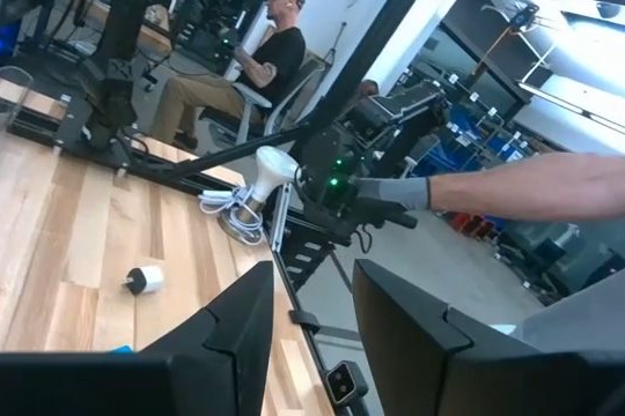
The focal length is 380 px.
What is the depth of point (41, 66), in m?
2.422
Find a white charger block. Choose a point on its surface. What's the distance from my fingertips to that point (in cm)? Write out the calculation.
Where the fingertips would meet: pixel (318, 276), depth ~ 11.0 cm
White charger block: pixel (144, 282), depth ~ 48.2 cm
Ahead = object depth - fingertip depth = 48.2 - 11.0 = 37.2 cm
Right of the fingertips ~ -19.0 cm
Down from the fingertips ~ 7.3 cm
Straight-line distance = sqrt(ahead**2 + right**2 + down**2) = sqrt(37.2**2 + (-19.0)**2 + 7.3**2) = 42.4 cm
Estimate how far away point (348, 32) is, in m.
4.462
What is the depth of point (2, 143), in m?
0.571
